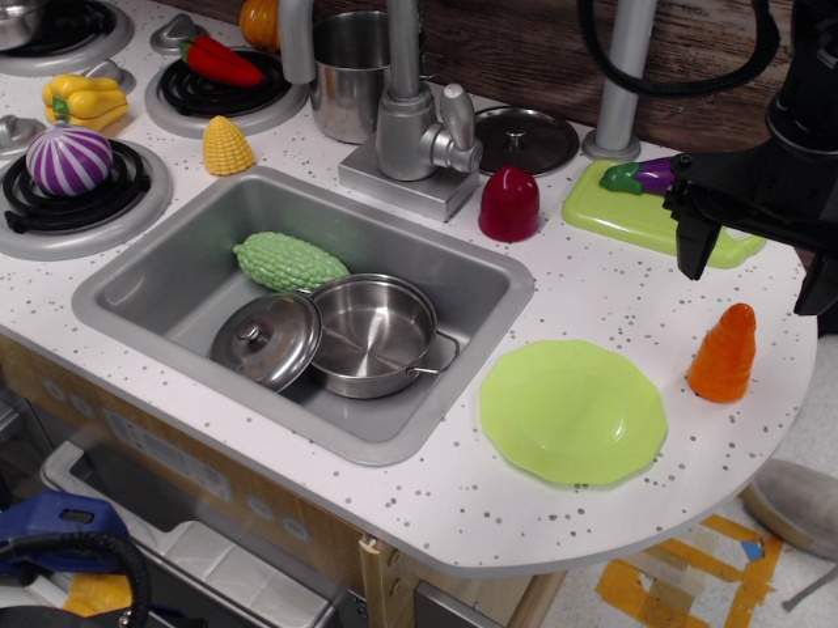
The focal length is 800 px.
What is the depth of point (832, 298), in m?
0.365
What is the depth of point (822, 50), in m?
0.279
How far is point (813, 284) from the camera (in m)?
0.362
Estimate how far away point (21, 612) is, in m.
0.263
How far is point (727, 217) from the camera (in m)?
0.367
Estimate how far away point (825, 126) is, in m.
0.294
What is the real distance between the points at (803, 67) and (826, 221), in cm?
7.5
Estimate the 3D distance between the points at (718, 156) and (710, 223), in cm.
3.0
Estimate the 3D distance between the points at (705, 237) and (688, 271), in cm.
3.1
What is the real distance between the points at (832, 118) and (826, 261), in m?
0.079
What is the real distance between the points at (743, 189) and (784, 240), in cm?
3.5
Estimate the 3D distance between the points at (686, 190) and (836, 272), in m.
0.074
